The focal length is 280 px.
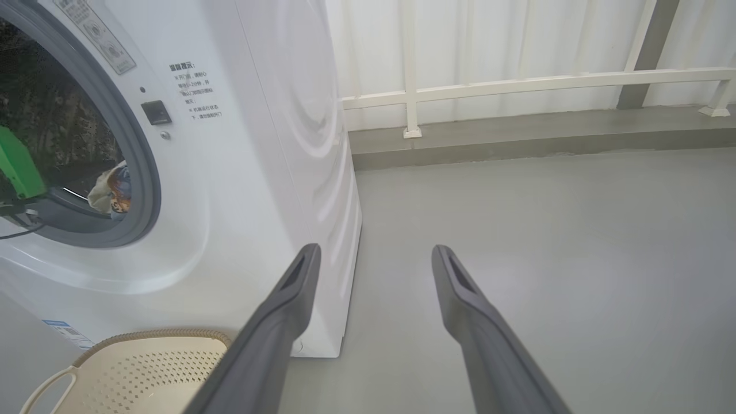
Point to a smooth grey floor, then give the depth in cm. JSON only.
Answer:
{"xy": [546, 230], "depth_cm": 69.8}

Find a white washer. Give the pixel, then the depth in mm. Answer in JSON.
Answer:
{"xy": [259, 144], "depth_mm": 264}

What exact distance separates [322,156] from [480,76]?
33.00 inches

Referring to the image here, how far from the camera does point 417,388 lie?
0.46 m

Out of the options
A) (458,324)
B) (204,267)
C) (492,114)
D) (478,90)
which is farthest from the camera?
(492,114)

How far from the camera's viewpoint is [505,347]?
0.07 meters

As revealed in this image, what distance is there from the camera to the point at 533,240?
2.230 ft

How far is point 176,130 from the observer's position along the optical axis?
27.0cm

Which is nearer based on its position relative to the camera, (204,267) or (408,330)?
(204,267)

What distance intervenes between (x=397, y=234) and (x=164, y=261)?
1.736 feet

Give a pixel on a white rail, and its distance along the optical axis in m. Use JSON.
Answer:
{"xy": [517, 83], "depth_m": 0.967}

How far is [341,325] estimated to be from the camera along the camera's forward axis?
0.53m

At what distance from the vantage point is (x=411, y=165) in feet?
3.46

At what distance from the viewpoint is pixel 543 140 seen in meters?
0.95

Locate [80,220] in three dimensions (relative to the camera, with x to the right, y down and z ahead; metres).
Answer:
(-0.423, -0.012, 0.404)

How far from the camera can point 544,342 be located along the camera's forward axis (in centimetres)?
48.0

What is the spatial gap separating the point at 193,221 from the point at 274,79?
0.628 feet

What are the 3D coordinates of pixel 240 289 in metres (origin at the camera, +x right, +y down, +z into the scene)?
(-0.175, 0.084, 0.389)

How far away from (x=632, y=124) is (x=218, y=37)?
4.226 ft

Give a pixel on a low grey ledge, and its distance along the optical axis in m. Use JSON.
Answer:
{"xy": [517, 138], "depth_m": 0.973}

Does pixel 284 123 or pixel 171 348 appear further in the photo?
pixel 171 348
